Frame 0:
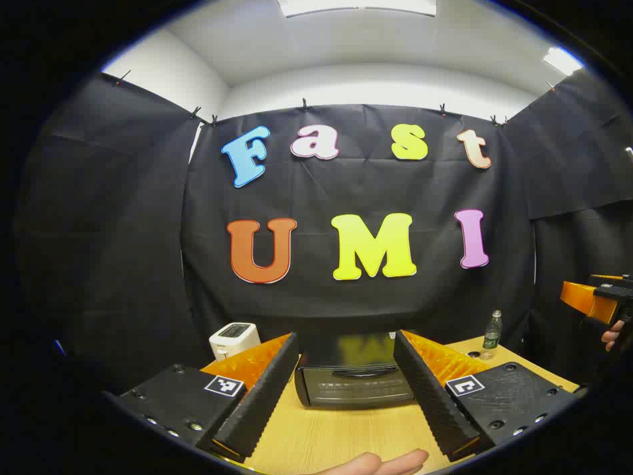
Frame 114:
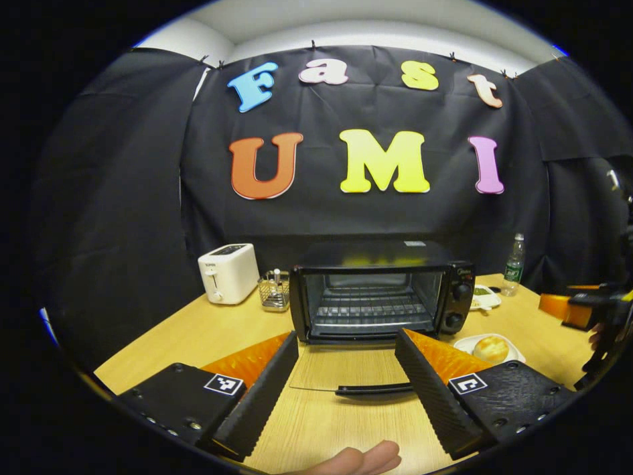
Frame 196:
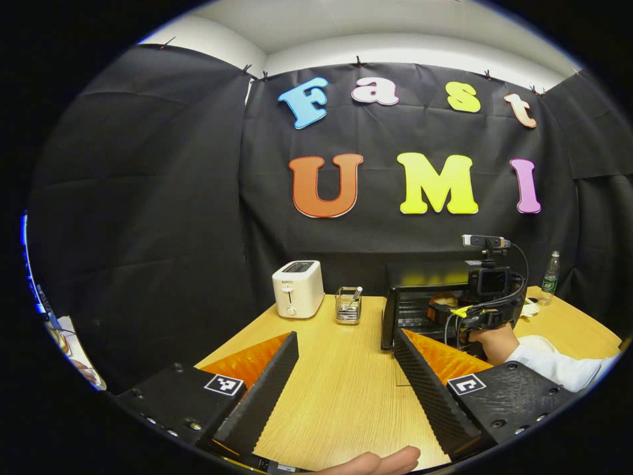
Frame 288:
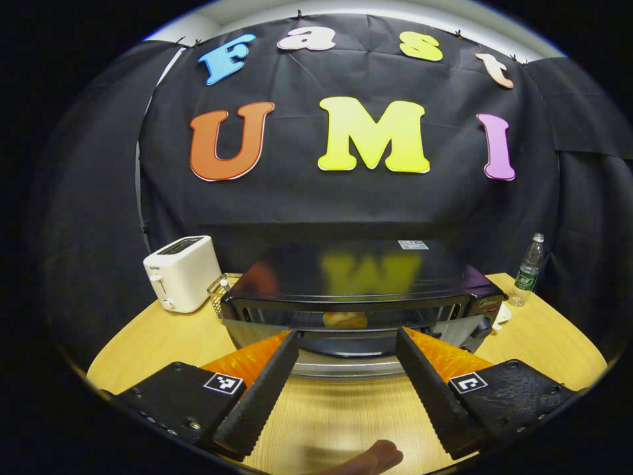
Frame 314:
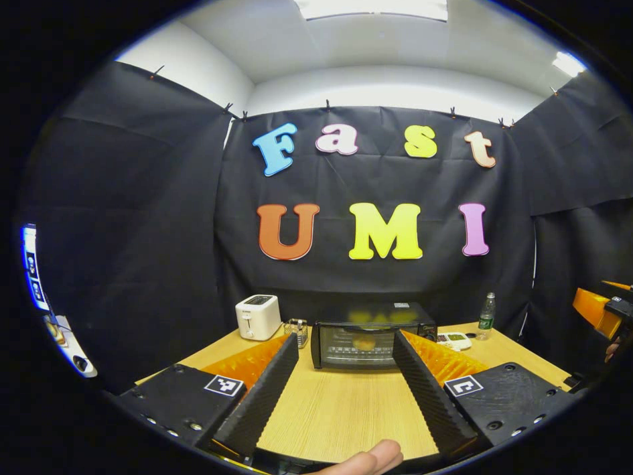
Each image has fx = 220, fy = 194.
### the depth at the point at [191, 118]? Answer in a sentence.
The distance from the camera to the point at [191, 118] is 84.1 cm.

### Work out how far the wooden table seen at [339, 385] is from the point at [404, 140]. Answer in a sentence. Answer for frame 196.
A string stretched from the wooden table seen at [339, 385] to the point at [404, 140] would measure 98.2 cm.

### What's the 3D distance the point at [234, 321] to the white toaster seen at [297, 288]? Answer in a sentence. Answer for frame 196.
Measured in 3D, the distance from the point at [234, 321] to the white toaster seen at [297, 288] is 51.9 cm.

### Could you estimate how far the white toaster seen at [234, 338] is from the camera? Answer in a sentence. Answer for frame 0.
The estimated depth of the white toaster seen at [234, 338] from the camera is 58.9 cm.

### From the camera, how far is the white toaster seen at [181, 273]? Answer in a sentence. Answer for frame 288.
From where the picture was taken, the white toaster seen at [181, 273] is about 41.5 cm away.

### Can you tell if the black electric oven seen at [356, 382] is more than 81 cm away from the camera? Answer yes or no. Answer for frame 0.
no

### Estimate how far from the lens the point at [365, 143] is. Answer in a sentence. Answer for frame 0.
By my estimate, the point at [365, 143] is 92.1 cm from the camera.

